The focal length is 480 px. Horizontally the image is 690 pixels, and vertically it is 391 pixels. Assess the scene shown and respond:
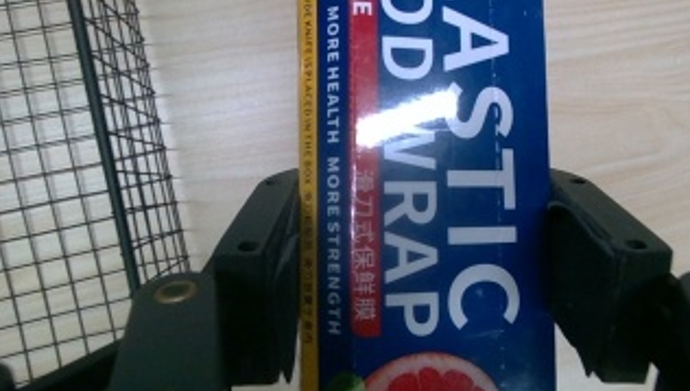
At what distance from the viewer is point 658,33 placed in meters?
0.248

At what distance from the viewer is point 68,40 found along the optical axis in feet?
0.734

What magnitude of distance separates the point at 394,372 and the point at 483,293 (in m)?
0.021

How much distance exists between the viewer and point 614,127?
24.8 centimetres

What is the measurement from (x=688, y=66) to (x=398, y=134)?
0.255 m

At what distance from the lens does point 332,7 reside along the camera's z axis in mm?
87

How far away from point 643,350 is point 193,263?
200mm

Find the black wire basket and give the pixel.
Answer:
(25,132)

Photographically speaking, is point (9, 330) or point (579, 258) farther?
point (9, 330)

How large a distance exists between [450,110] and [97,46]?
19.9cm

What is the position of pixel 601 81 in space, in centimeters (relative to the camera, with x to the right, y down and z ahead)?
(14.0, -6.2, 24.7)

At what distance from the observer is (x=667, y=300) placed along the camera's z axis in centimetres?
6.9

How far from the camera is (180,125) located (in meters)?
0.229

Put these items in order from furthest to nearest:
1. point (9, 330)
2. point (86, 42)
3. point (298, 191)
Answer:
point (9, 330)
point (86, 42)
point (298, 191)

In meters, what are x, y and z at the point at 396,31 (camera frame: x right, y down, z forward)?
(0.010, -0.030, 0.086)

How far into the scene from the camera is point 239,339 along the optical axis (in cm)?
7.6

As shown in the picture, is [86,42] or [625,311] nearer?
[625,311]

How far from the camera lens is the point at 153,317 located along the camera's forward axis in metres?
0.064
